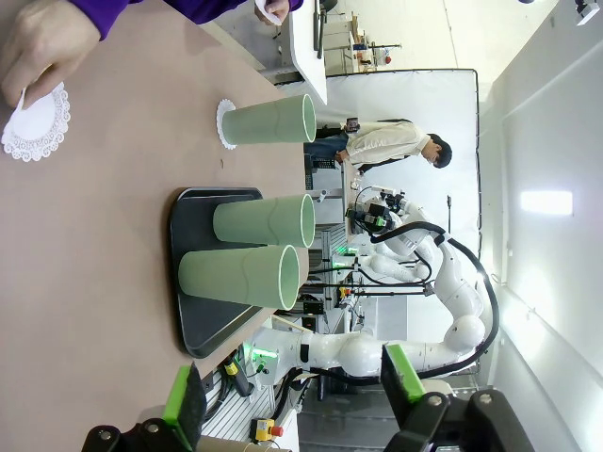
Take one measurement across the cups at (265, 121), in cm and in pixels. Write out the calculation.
Real size ≈ 7.3 cm
Endpoints: (265, 103), (267, 143)
Size in the image = √((267 − 265)² + (143 − 103)²) = 40 px
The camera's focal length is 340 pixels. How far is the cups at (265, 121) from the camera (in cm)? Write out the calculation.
Distance from the camera = focal length × real size / size in the image = 340 × 7.3 / 40 = 62.0 cm
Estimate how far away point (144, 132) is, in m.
0.397
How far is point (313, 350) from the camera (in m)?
0.986
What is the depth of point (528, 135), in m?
3.220
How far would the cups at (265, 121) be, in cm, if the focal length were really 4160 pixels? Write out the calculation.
Distance from the camera = focal length × real size / size in the image = 4160 × 7.3 / 40 = 759.2 cm
